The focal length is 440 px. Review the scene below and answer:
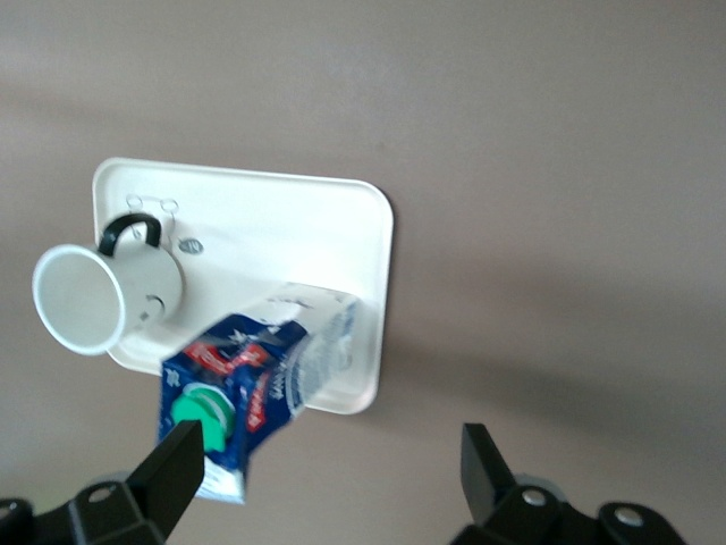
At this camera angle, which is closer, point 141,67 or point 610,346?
point 610,346

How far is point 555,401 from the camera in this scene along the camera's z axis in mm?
379

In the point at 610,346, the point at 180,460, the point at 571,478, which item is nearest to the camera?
the point at 180,460

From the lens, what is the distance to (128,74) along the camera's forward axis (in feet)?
1.37

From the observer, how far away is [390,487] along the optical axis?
436mm

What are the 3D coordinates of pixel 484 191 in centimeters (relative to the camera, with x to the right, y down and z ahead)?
(9.8, -6.8, 36.1)

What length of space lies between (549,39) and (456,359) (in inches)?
10.56

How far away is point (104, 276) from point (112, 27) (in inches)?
9.32

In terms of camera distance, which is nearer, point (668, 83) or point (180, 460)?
point (180, 460)

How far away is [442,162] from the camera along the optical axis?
0.36m

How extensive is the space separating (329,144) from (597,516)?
341 mm

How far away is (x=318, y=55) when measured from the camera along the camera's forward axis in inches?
14.64

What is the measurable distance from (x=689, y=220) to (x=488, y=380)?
0.660 feet

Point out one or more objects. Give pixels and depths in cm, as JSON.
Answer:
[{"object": "milk", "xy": [244, 386], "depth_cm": 23.9}, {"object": "cup", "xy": [98, 298], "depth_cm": 42.7}]

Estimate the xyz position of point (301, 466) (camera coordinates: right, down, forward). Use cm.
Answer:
(-6.8, 20.0, 45.7)

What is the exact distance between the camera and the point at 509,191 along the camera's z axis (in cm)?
35.6

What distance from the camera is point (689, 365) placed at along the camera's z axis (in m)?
0.35

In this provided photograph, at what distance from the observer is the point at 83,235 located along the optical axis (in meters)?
0.47
